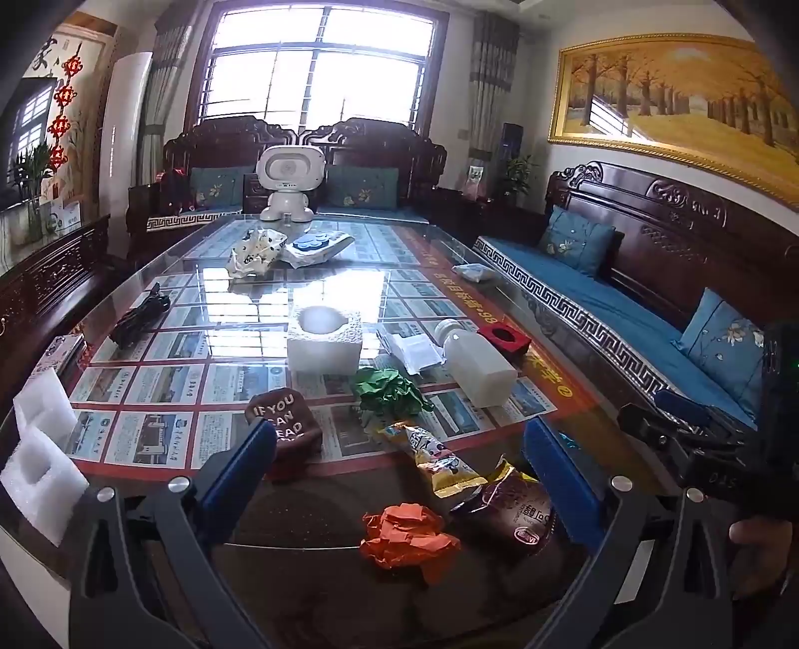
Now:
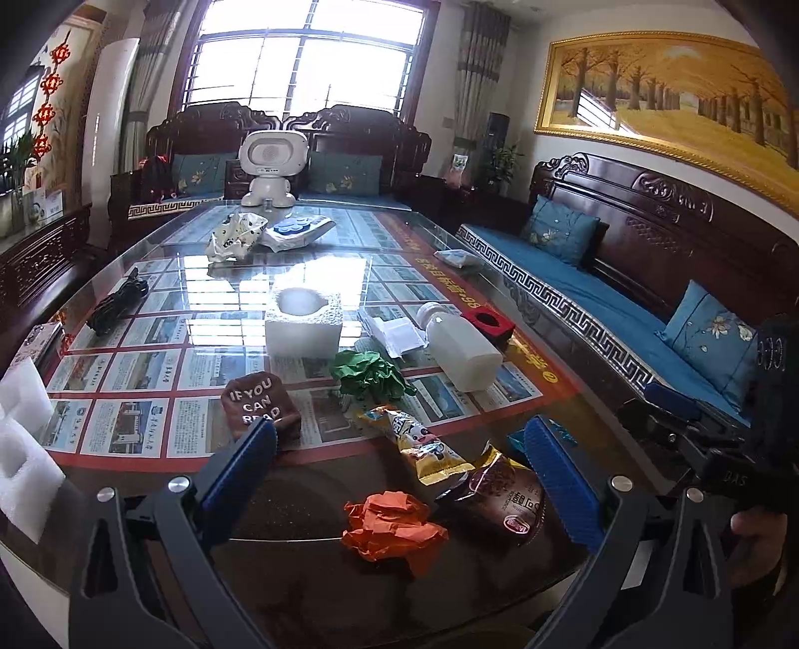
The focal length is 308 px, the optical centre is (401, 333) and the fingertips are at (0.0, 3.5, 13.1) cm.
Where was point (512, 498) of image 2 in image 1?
[523, 510]
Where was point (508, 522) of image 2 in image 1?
[519, 533]
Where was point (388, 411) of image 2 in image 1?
[406, 427]
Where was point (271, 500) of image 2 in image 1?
[288, 510]
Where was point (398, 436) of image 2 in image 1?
[415, 451]
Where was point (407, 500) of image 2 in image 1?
[422, 512]
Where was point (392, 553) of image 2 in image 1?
[407, 562]
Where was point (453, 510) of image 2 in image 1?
[466, 522]
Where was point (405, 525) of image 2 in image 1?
[420, 535]
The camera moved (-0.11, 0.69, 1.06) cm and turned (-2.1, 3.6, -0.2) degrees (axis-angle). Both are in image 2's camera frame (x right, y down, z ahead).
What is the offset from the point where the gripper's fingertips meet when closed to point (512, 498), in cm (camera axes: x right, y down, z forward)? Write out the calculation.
In image 1: (523, 510)
Lens distortion: too large to triangulate
Depth ≈ 20.1 cm
Right of the camera ≈ 8.5 cm
Down from the camera ≈ 12.7 cm
From the fingertips = (right, down, depth) − fingertips = (8.5, 12.7, 20.1) − (0.0, 3.5, 13.1) = (8.5, 9.2, 7.0) cm
Would the fingertips close on that exact spot? no
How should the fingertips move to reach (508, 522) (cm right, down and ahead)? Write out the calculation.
In image 1: (519, 533)
Lens distortion: too large to triangulate
Depth ≈ 18.1 cm
Right of the camera ≈ 7.7 cm
Down from the camera ≈ 13.6 cm
From the fingertips = (right, down, depth) − fingertips = (7.7, 13.6, 18.1) − (0.0, 3.5, 13.1) = (7.7, 10.1, 5.0) cm
Would the fingertips close on that exact spot? no
